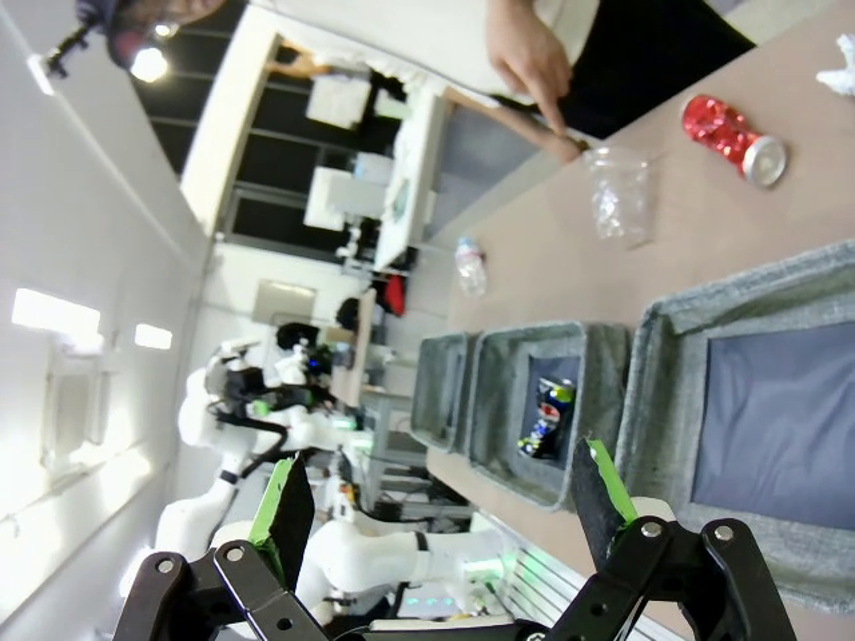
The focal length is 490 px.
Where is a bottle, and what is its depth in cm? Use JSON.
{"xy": [468, 257], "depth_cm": 103.3}
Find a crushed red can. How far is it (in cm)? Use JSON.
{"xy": [714, 123], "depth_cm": 38.7}
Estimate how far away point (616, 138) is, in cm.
62.4
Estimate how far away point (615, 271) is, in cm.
59.5
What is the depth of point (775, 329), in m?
0.334
